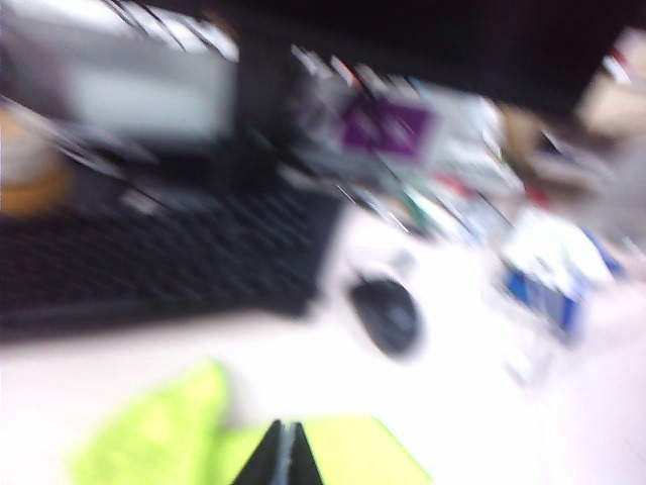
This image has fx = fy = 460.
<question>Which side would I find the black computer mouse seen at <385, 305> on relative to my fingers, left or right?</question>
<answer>right</answer>
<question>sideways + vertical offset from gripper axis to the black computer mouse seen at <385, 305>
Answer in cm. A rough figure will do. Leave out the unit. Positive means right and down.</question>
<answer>(6, 20)</answer>
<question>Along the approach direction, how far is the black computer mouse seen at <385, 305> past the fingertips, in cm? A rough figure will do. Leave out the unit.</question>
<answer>31</answer>
